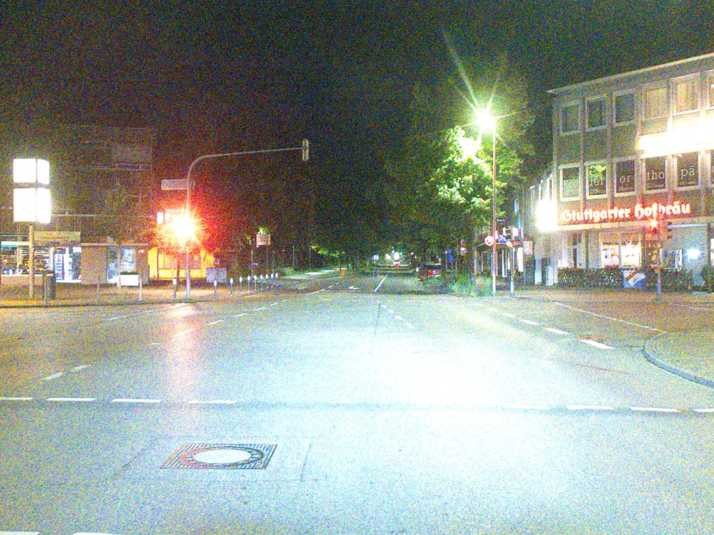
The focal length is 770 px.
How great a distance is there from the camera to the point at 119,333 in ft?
55.5

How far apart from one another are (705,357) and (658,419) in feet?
15.7

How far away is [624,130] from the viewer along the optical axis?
37400 millimetres

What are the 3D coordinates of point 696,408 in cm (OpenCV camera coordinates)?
(372, 148, 833)

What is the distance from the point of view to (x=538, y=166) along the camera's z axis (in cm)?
4970

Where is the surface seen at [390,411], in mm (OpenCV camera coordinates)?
(338, 1391, 7834)

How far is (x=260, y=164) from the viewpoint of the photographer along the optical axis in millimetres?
61977

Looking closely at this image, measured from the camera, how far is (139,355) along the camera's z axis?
1243 cm

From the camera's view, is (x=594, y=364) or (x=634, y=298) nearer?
(x=594, y=364)

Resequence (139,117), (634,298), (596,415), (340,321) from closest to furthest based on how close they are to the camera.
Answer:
(596,415), (340,321), (634,298), (139,117)

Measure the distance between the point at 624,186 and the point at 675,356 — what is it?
89.0 ft

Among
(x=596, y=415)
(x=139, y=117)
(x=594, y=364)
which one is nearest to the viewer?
(x=596, y=415)

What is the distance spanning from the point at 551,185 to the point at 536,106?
17.3 feet

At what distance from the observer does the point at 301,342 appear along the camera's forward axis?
48.2 feet

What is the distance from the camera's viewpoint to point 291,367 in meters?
11.3

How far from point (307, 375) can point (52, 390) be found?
10.5ft

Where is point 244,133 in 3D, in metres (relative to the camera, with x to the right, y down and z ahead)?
(-8.90, -10.15, 61.23)

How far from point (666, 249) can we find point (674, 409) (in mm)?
31901

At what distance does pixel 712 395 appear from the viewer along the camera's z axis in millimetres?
9036

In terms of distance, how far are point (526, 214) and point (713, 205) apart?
1786 centimetres

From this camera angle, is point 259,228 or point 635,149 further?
point 259,228

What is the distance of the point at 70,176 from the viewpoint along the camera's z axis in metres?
44.7

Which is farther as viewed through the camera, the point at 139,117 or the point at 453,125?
the point at 139,117
